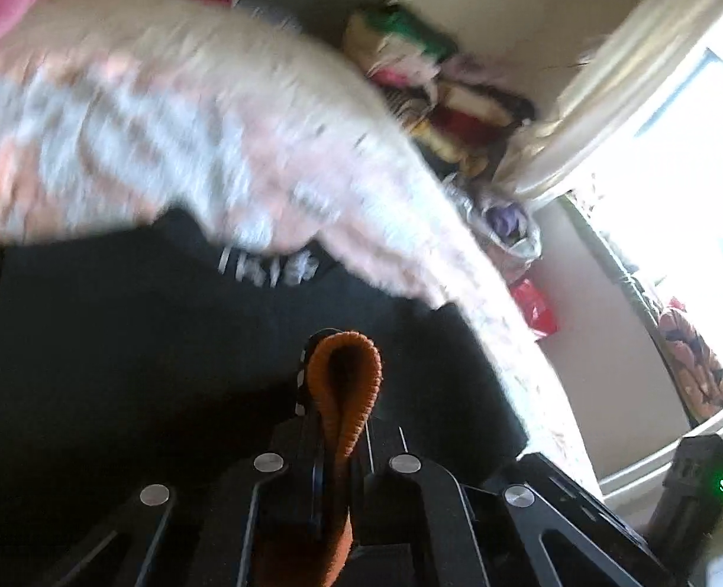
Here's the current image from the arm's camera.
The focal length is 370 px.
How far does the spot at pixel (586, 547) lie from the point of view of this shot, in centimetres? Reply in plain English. The distance from the camera to the spot at pixel (586, 547) is 4.8 cm.
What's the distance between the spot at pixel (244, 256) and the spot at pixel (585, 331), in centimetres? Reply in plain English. Measured point to point, the spot at pixel (244, 256) and the spot at pixel (585, 331) are 171.3 cm apart.
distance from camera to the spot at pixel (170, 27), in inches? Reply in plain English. From the lens, the spot at pixel (170, 27) is about 22.4 in away.
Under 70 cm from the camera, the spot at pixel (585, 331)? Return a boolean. False
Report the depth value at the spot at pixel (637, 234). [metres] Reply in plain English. The estimated depth of the spot at pixel (637, 234) from the camera is 1.505 m.
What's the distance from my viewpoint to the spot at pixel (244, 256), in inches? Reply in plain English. Looking through the camera, the spot at pixel (244, 256) is about 9.8 in away.
